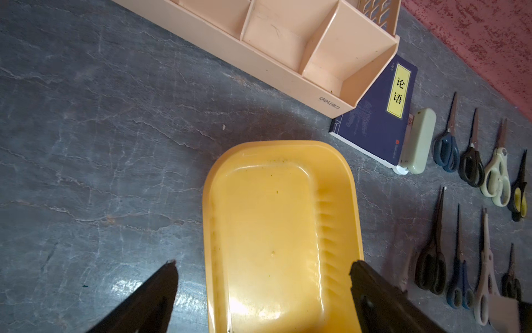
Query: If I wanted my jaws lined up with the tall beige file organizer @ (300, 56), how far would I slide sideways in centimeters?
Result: The left/right gap between the gripper fingers and the tall beige file organizer measures 4.7 cm right.
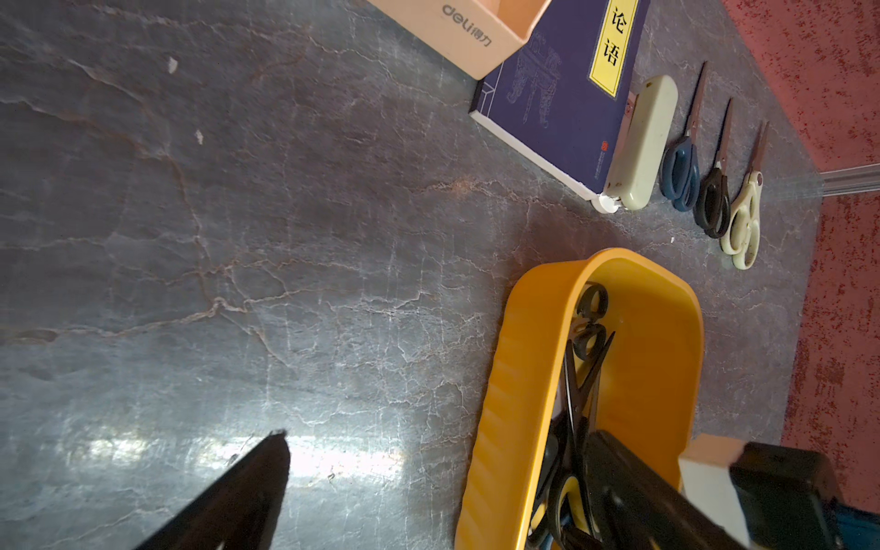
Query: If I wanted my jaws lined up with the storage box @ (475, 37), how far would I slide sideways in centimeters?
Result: The left/right gap between the gripper fingers and the storage box @ (475, 37) measures 2.2 cm right.
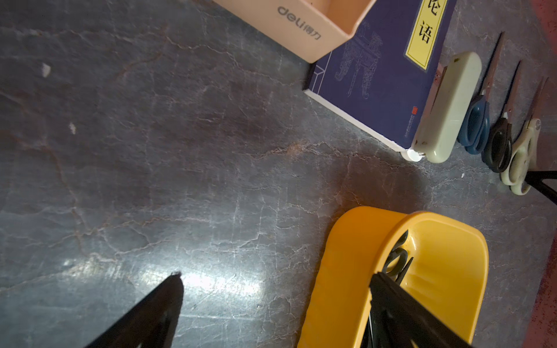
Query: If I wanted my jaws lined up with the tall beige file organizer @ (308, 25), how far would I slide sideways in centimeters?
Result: The left/right gap between the gripper fingers and the tall beige file organizer measures 2.0 cm right.
